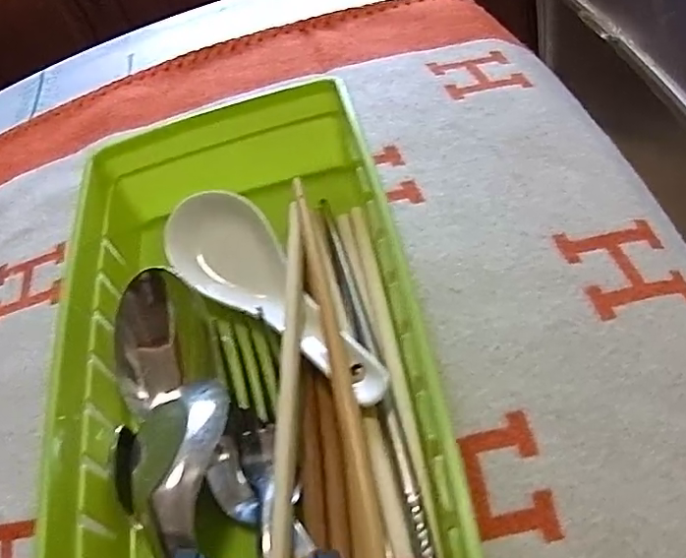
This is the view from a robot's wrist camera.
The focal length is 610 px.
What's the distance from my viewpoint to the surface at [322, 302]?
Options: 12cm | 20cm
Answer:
20cm
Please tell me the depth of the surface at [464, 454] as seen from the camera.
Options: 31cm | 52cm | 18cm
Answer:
18cm
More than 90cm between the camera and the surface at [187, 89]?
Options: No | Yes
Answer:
No
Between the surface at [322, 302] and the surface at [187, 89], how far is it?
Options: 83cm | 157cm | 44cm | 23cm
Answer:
23cm
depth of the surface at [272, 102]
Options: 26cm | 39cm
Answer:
26cm
